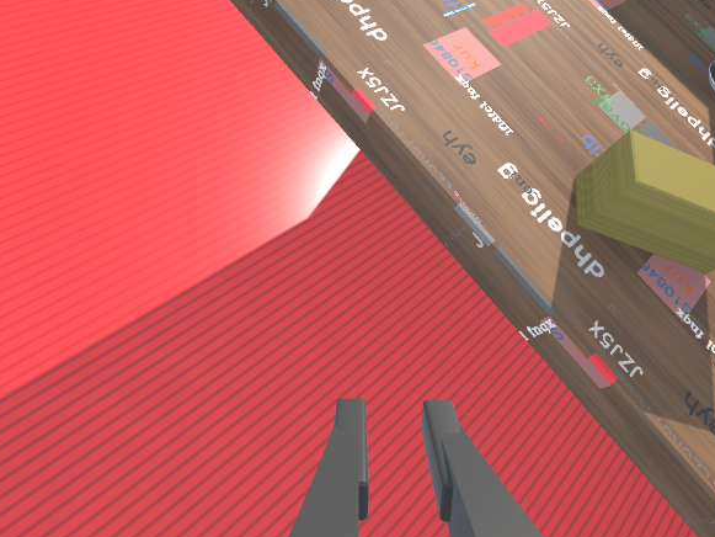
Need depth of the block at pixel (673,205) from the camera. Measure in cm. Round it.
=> About 24 cm
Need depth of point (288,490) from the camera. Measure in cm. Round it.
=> About 84 cm
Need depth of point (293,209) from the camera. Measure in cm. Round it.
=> About 108 cm
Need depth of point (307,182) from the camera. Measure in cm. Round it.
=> About 112 cm
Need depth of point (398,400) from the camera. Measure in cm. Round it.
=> About 96 cm
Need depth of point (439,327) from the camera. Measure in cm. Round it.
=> About 106 cm
